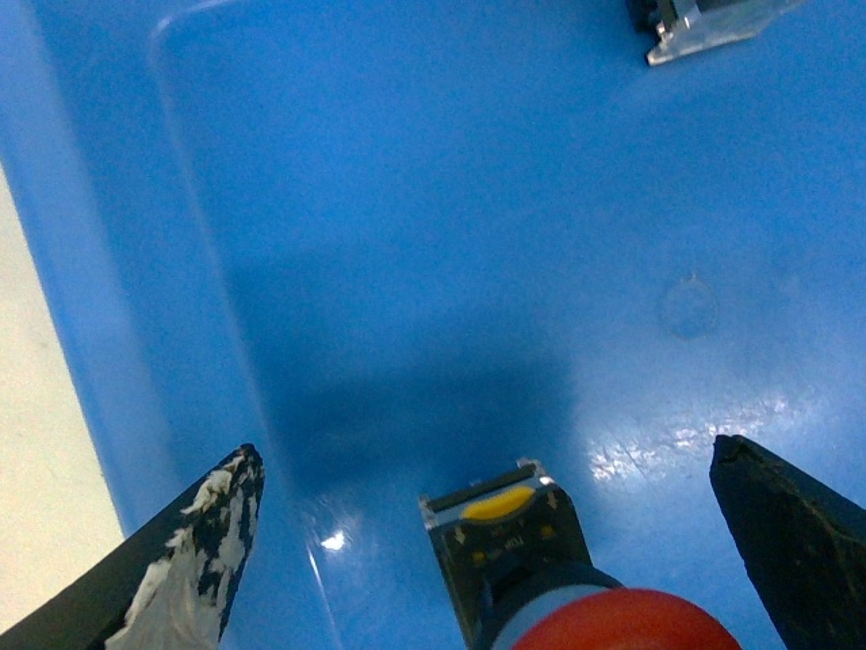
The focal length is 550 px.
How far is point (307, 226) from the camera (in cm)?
13.6
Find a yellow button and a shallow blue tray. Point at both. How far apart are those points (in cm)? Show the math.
Yellow button: pixel (504, 504), depth ≈ 10.7 cm
Shallow blue tray: pixel (410, 247), depth ≈ 13.9 cm
Offset in the image plane ≈ 5.9 cm
Depth offset = 13.9 - 10.7 = 3.2 cm
Straight-line distance = sqrt(offset in the image plane^2 + depth offset^2) = sqrt(5.9^2 + 3.2^2) = 6.7 cm
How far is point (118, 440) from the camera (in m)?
0.104
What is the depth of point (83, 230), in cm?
10.6
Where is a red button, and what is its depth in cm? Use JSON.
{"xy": [617, 619], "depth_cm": 6.8}
